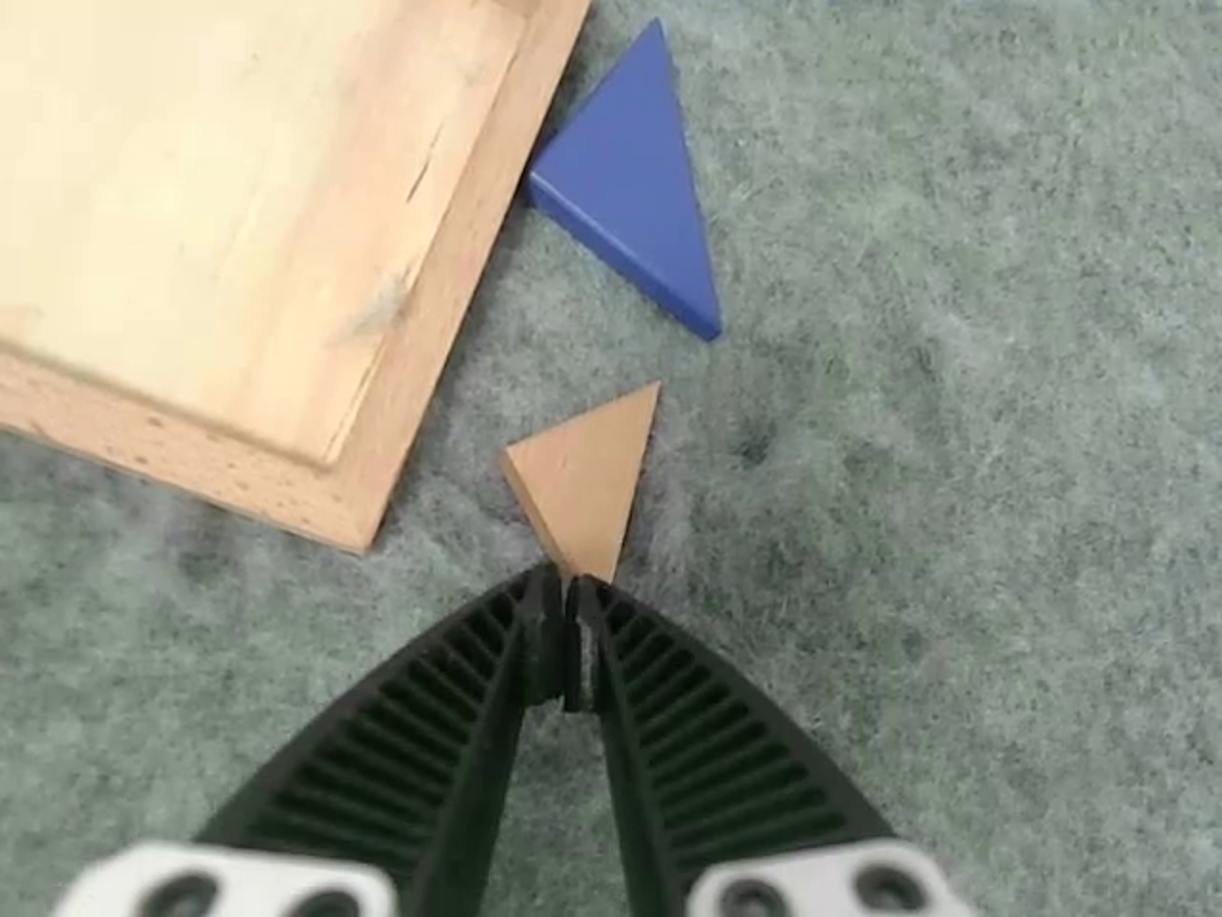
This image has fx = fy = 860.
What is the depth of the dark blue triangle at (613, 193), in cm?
17.8
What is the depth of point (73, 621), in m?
0.130
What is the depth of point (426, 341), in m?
0.150
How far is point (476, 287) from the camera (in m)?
0.164
